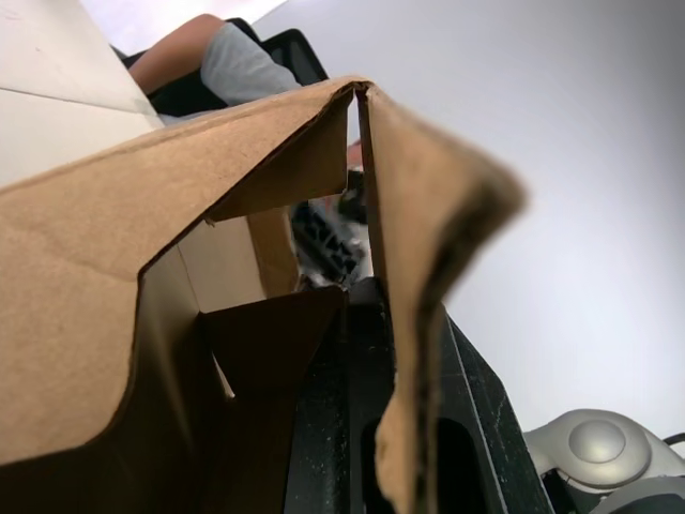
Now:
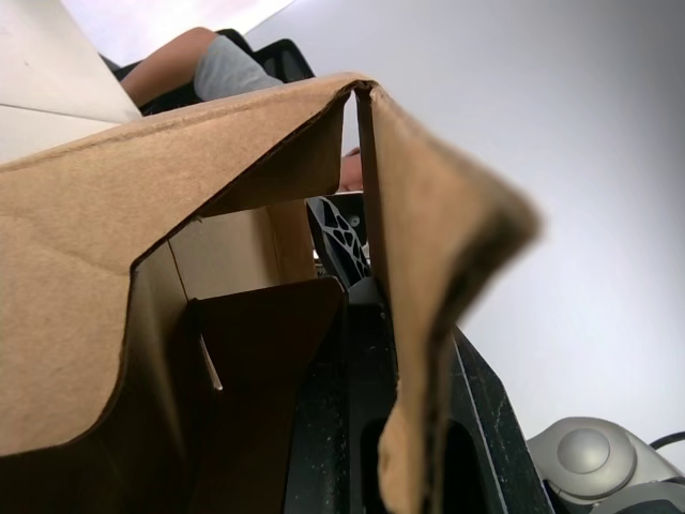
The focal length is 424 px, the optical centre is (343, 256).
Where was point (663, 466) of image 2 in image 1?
[677, 461]
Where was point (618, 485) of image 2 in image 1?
[632, 476]
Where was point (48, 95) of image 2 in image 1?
[59, 82]
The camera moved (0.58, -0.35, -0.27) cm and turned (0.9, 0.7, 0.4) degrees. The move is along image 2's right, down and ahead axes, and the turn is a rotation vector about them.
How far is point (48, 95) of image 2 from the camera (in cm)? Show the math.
Match in image 1: (59, 82)
Lens distortion: small
With the camera's turn undone = (59, 82) rotated by (-0.9, -0.7, -0.4) degrees = (52, 90)
Parallax in y = 90 − 95 = -5 px, too small to triangulate
Depth ≈ 40.5 cm
